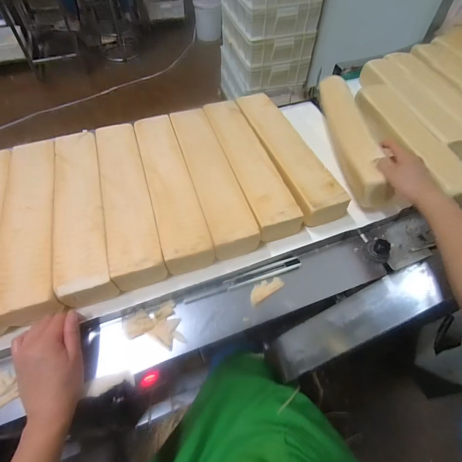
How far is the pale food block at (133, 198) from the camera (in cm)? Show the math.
Endpoints: (103, 127), (141, 287)
Physical span ≈ 29.7 cm
Apparent span = √((141 − 103)² + (287 − 127)²) = 164 px
Focal length ≈ 280 px
Distance from the camera = focal length × physical span ÷ apparent span = 280 × 29.7 ÷ 164 = 50.7 cm
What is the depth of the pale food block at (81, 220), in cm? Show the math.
Endpoints: (61, 136), (88, 304)
Physical span ≈ 29.6 cm
Apparent span = √((88 − 61)² + (304 − 136)²) = 170 px
Distance from the camera = focal length × physical span ÷ apparent span = 280 × 29.6 ÷ 170 = 48.8 cm
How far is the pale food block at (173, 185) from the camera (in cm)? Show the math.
Endpoints: (154, 116), (193, 271)
Physical span ≈ 29.9 cm
Apparent span = √((193 − 154)² + (271 − 116)²) = 160 px
Distance from the camera = focal length × physical span ÷ apparent span = 280 × 29.9 ÷ 160 = 52.3 cm
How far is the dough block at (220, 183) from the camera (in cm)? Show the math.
Endpoints: (192, 109), (242, 255)
Physical span ≈ 29.5 cm
Apparent span = √((242 − 192)² + (255 − 109)²) = 154 px
Distance from the camera = focal length × physical span ÷ apparent span = 280 × 29.5 ÷ 154 = 53.6 cm
